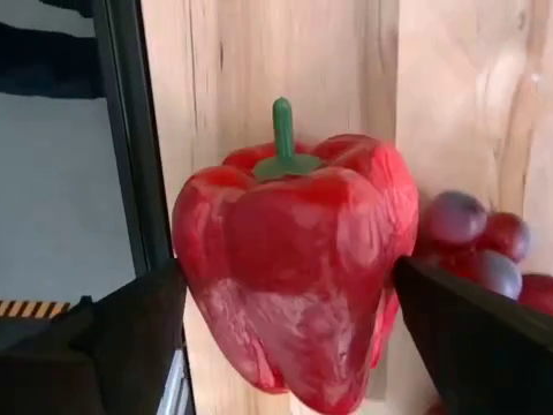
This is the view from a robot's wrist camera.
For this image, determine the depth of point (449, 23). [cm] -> roughly 12.0 centimeters
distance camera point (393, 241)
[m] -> roughly 0.098 meters
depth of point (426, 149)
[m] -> roughly 0.133 meters
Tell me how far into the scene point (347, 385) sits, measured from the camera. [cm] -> roughly 9.9 centimeters
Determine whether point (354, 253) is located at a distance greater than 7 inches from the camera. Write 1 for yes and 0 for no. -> 0
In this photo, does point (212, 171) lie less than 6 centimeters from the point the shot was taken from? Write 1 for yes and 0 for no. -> 0
